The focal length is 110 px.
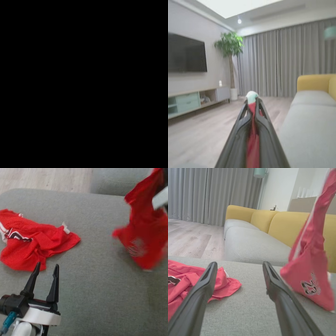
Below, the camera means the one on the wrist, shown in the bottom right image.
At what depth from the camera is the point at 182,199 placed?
3.10m

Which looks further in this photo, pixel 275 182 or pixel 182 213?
pixel 182 213

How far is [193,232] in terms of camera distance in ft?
7.30

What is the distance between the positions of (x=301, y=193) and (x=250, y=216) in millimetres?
1266

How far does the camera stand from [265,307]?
0.26 m

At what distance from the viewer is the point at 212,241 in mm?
1932

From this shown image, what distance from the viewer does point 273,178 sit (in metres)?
2.68

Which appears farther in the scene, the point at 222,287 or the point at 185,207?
the point at 185,207

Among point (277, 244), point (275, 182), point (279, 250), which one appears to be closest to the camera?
point (279, 250)

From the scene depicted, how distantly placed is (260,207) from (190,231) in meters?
2.02

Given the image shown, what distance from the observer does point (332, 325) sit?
0.25 m

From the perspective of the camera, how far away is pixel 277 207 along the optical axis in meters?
2.27

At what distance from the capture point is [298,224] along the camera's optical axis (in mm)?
1111

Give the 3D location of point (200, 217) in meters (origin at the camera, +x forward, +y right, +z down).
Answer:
(3.384, -1.590, -1.055)

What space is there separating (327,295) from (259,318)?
0.18 meters

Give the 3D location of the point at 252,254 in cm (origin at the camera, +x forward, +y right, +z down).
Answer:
(68.5, 0.2, 1.4)

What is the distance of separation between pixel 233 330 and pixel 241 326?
0.02 metres

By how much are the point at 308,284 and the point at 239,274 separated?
19.6cm

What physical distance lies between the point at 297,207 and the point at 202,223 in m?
2.77

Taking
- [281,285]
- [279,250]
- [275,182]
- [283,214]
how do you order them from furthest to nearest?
[275,182] > [283,214] > [279,250] > [281,285]

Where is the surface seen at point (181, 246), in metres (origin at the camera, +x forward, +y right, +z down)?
(1.417, -0.929, -0.069)

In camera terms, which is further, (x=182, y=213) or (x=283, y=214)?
(x=182, y=213)

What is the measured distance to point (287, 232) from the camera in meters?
1.26
